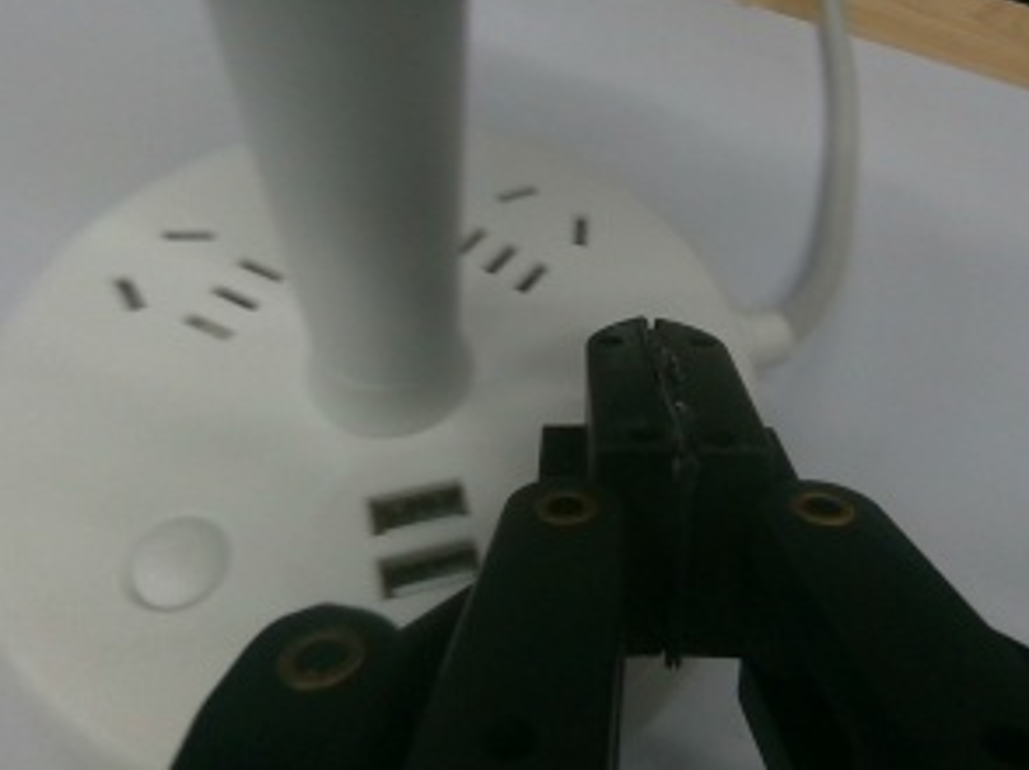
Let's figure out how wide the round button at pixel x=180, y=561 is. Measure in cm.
1.2 cm
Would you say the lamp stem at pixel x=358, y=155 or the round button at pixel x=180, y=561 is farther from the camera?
The round button
